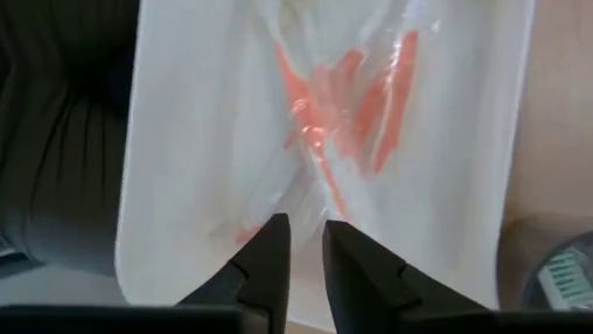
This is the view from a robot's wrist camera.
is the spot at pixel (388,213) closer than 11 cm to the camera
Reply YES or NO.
NO.
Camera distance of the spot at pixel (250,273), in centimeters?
Roughly 6.9 cm.
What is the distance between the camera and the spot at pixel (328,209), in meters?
Roughly 0.196 m.
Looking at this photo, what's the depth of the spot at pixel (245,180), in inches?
Roughly 8.0 in.
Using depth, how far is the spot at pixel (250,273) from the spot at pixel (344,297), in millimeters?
Roughly 27 mm.
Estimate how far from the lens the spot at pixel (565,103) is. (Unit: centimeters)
Roughly 17.1 cm.
